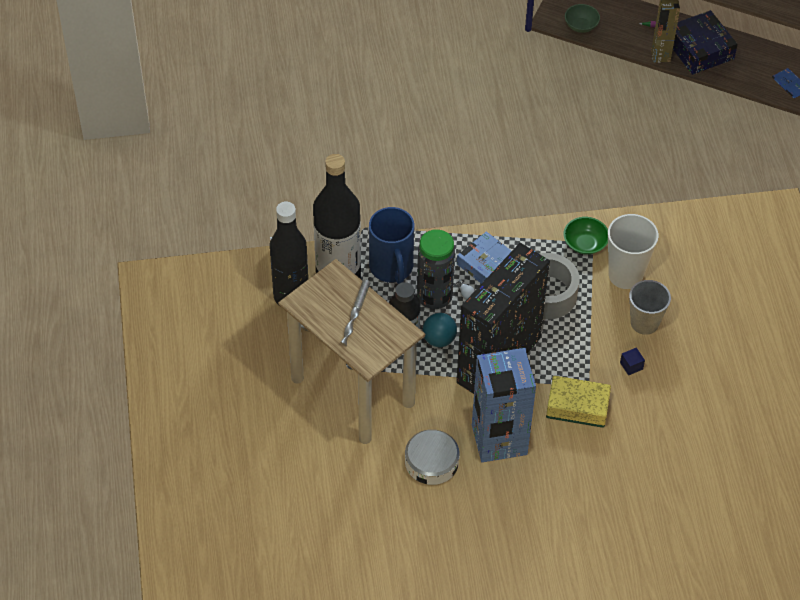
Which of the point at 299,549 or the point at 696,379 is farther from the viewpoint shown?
the point at 696,379

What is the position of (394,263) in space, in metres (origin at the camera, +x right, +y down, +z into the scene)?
(-0.009, -0.061, 3.133)

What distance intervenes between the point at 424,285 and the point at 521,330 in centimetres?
19.2

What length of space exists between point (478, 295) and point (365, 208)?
159.6 centimetres

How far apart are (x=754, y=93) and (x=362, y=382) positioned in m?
2.143

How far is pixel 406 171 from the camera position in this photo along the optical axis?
452.9cm

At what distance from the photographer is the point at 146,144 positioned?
4.570 metres

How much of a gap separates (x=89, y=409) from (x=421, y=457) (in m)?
1.389

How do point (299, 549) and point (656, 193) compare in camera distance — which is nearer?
point (299, 549)

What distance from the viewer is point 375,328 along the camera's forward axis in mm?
2872

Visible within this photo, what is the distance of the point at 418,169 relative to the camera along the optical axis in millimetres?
4533

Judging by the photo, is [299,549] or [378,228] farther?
[378,228]

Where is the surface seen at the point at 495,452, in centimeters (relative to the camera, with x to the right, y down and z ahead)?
(14.9, 23.9, 295.7)

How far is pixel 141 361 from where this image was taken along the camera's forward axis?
10.103ft

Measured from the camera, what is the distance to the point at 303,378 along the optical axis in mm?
3059

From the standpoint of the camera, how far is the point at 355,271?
10.281 ft

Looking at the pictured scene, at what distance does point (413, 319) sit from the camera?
303.6 cm
